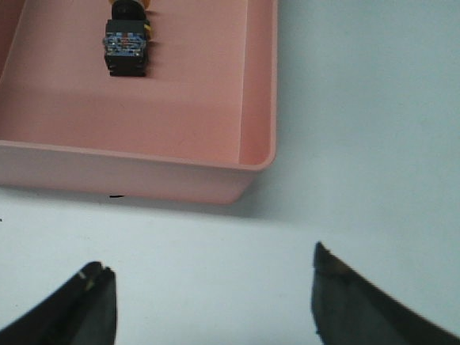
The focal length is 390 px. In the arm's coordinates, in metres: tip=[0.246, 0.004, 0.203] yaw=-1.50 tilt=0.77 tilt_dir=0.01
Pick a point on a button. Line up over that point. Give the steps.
Button: pixel (128, 41)
Spot straight below the gripper: (199, 327)
Error right in the picture ≈ -0.062 m
Error up in the picture ≈ 0.232 m
Picture right, in the arm's axes = (cos(yaw), sin(yaw)) = (cos(-1.50), sin(-1.50)) = (0.071, -0.997)
Picture up, in the arm's axes = (-sin(yaw), cos(yaw)) = (0.997, 0.071)
Move = error right * picture right + error up * picture up = -0.062 * (0.071, -0.997) + 0.232 * (0.997, 0.071) = (0.227, 0.078) m
New position = tip + move = (0.246, 0.004) + (0.227, 0.078) = (0.473, 0.082) m
Length of the move = sqrt(0.227^2 + 0.078^2) = 0.240 m
Lined up before the move (within 0.02 m)? 0.240 >= 0.02, so no
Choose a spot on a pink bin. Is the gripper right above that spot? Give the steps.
Pink bin: pixel (258, 119)
Spot straight below the gripper: (199, 327)
Error right in the picture ≈ 0.041 m
Error up in the picture ≈ 0.134 m
Picture right, in the arm's axes = (cos(yaw), sin(yaw)) = (cos(-1.50), sin(-1.50)) = (0.071, -0.997)
Picture up, in the arm's axes = (-sin(yaw), cos(yaw)) = (0.997, 0.071)
Move = error right * picture right + error up * picture up = 0.041 * (0.071, -0.997) + 0.134 * (0.997, 0.071) = (0.137, -0.031) m
New position = tip + move = (0.246, 0.004) + (0.137, -0.031) = (0.383, -0.027) m
Length of the move = sqrt(0.137^2 + (-0.031)^2) = 0.140 m
Lined up (within 0.02 m)? 0.140 >= 0.02, so no
